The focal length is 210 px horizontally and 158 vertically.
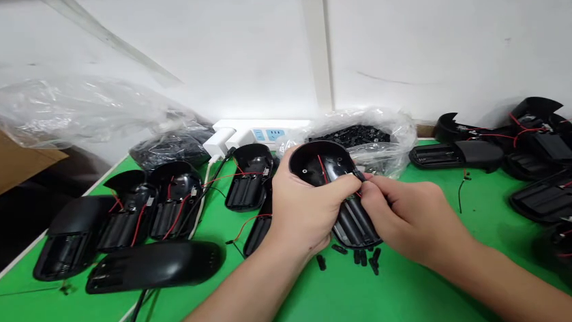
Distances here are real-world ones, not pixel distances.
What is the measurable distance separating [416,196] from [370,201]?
1.50 inches

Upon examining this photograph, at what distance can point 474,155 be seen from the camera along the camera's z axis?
10.29 inches

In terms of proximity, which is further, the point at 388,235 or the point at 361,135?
the point at 361,135

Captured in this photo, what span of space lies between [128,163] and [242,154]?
0.263m

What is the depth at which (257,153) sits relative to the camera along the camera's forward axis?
37.7cm

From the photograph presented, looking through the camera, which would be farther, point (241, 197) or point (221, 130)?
point (221, 130)

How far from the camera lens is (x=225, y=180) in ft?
1.265

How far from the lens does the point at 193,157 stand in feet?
1.286

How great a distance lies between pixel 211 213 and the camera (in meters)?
0.345

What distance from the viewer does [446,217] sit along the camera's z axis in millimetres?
162

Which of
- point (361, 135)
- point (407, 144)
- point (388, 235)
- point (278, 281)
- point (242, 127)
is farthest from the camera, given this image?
point (242, 127)

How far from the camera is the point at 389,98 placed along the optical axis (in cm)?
33.2

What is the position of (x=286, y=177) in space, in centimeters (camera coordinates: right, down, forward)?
(0.1, 2.1, 21.4)

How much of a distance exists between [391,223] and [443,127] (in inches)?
10.19

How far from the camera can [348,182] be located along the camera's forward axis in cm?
18.4

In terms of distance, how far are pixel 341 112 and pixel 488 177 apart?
10.44 inches

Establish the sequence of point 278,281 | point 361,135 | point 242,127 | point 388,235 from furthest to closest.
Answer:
point 242,127, point 361,135, point 278,281, point 388,235

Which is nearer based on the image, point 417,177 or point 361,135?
point 417,177

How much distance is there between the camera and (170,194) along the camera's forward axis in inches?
14.68

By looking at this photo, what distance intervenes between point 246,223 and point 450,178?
30.6 cm

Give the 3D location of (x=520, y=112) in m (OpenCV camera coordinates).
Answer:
(0.357, -0.098, 0.268)

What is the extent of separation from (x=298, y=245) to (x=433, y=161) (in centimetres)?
25.2

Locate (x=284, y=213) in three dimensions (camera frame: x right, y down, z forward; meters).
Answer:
(-0.001, 0.061, 0.197)
